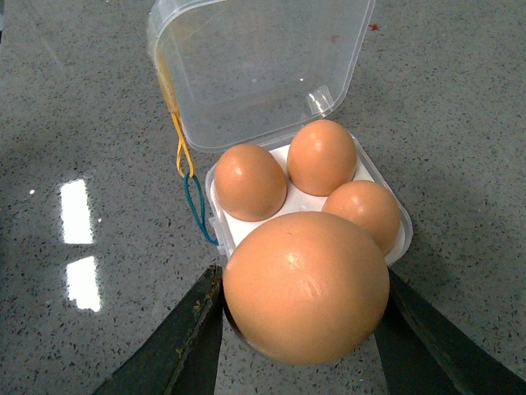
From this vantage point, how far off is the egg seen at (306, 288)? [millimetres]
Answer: Around 73 mm
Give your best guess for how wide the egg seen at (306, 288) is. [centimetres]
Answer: Around 4.1 cm
